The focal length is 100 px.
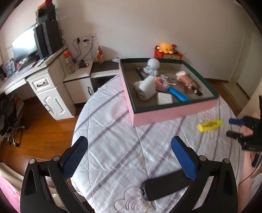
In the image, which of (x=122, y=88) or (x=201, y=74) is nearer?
(x=122, y=88)

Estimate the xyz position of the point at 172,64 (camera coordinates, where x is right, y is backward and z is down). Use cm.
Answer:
(18.8, -37.0, -18.5)

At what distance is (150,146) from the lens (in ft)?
0.62

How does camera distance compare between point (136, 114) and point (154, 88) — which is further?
point (154, 88)

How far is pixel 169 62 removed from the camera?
1.198 ft

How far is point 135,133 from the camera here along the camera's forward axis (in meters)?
0.21

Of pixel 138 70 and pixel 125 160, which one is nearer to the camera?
pixel 125 160

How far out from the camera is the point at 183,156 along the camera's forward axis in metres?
0.07

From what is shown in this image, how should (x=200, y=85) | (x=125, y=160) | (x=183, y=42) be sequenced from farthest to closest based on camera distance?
(x=183, y=42) → (x=200, y=85) → (x=125, y=160)

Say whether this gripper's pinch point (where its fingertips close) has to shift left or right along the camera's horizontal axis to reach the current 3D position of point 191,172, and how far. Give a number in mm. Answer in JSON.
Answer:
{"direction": "right", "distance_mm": 51}

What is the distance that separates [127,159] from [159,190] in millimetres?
87

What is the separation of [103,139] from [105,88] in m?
0.17

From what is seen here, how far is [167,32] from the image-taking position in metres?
0.96

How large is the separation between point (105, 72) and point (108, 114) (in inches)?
32.56

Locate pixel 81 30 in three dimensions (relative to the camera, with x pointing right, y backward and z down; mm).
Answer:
(-531, -789, -867)

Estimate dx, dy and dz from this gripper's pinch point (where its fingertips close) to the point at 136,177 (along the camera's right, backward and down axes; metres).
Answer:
(0.015, -0.019, 0.089)

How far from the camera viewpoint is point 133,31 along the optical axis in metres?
0.93

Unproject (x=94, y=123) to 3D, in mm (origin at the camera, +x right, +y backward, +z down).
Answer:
(-79, -223, 36)

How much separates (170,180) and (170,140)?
8.6cm

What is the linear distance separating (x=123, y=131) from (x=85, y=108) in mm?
125

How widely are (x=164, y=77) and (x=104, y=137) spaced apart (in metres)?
0.26

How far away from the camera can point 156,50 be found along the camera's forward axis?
3.522 feet

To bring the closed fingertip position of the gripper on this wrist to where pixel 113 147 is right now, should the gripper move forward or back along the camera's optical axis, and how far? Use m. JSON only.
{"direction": "forward", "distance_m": 0.056}

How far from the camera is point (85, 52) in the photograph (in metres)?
1.01

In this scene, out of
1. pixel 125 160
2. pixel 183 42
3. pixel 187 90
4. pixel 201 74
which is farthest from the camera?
pixel 201 74

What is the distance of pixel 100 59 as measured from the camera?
1.03 meters

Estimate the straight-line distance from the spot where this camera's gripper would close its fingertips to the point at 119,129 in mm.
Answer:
88
